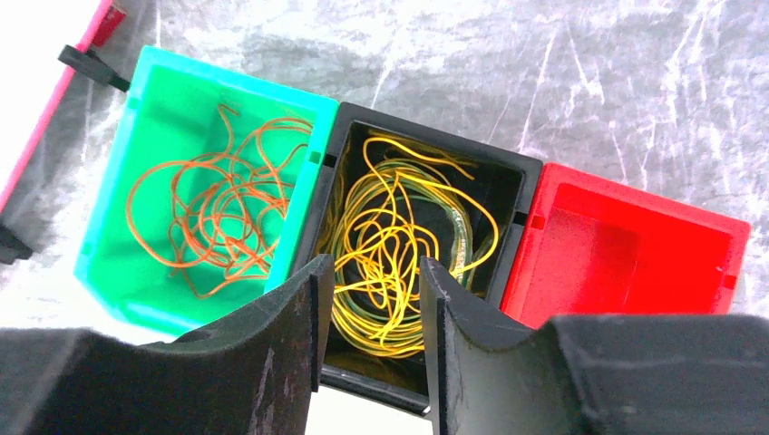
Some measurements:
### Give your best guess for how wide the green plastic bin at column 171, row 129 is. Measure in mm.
119

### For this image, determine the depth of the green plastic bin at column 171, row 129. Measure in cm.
25.9

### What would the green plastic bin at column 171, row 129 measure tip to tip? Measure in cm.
17.6

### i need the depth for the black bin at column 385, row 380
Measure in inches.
10.1

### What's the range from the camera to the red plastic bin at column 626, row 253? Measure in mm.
292

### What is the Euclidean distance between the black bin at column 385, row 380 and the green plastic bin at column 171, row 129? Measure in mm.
218

